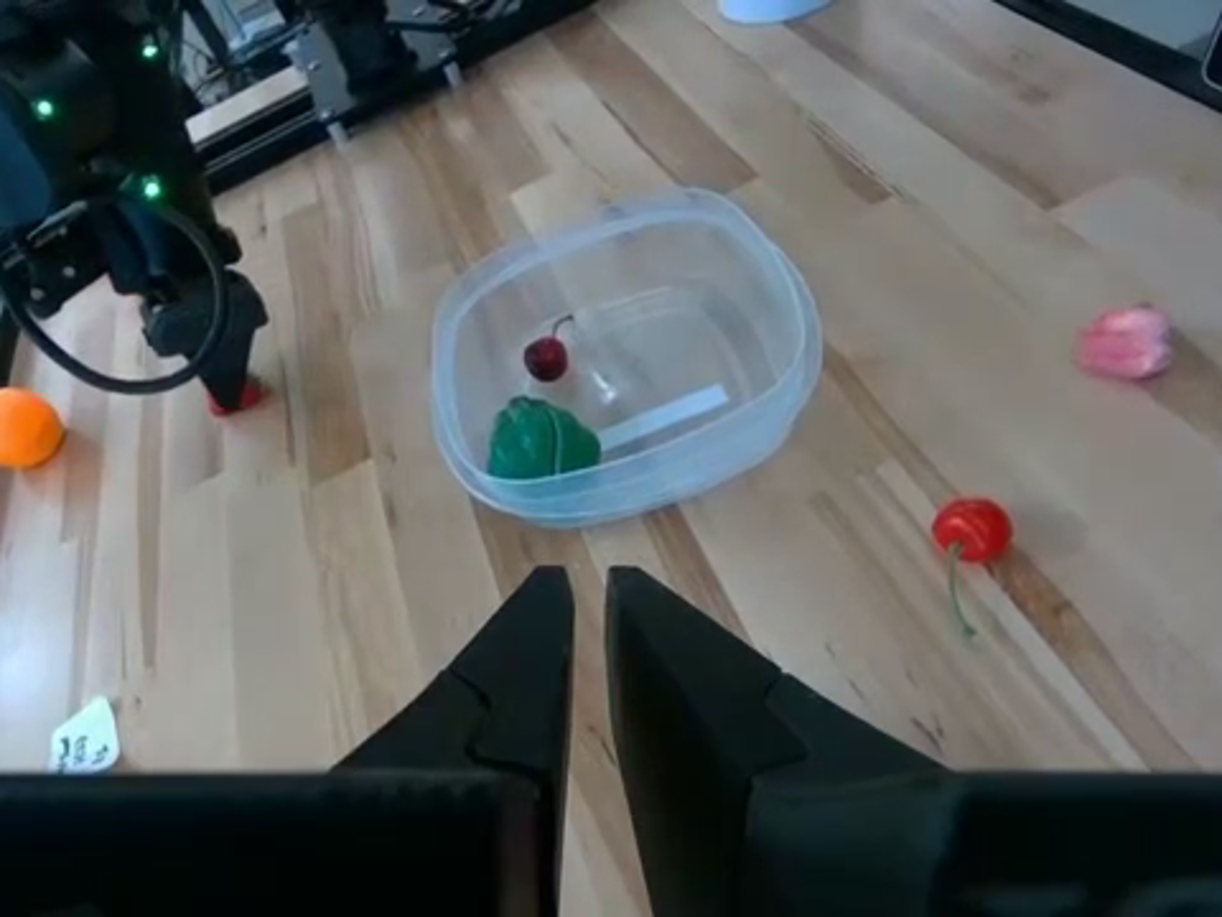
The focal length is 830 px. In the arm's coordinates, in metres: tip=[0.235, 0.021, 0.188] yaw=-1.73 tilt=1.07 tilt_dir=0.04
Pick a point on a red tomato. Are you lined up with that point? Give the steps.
Red tomato: at (973, 523)
Spot straight below the gripper: (783, 914)
Error right in the image ≈ 0.092 m
Error up in the image ≈ 0.114 m
Image right, in the arm's axes = (cos(yaw), sin(yaw)) = (cos(-1.73), sin(-1.73)) = (-0.159, -0.987)
Image up, in the arm's axes = (-sin(yaw), cos(yaw)) = (0.987, -0.159)
Move = error right × image right + error up × image up = 0.092 × (-0.159, -0.987) + 0.114 × (0.987, -0.159) = (0.098, -0.109) m
New position = tip + move = (0.235, 0.021) + (0.098, -0.109) = (0.333, -0.088) m
Distance to move = √(0.098² + (-0.109)²) = 0.147 m
Lined up (within 0.02 m)? 0.147 ≥ 0.02, so no
